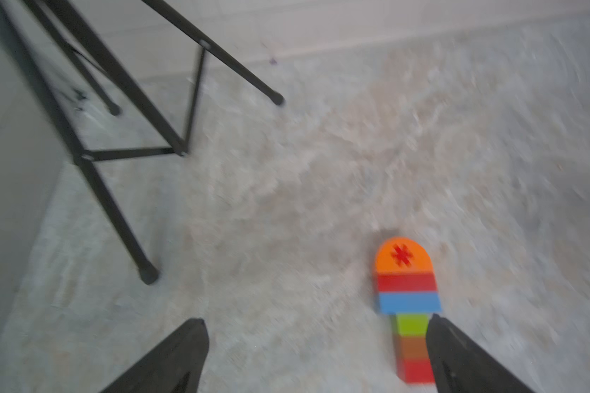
Query: Give me the side offset to the tripod leg at (86, 165), measured from the fingertips. Measure in m.
Result: 0.222 left
Query: How far apart are the jaw tips and the orange half-round brick in m?
Result: 0.206
Query: Measure how far the tripod leg at (86, 165) sits above or below the gripper's centerline in the wrist view. Measure in m.
Result: 0.008 up
Query: What's the along-axis gap between the gripper tips and the tripod leg at (86, 165) in m?
Result: 0.151
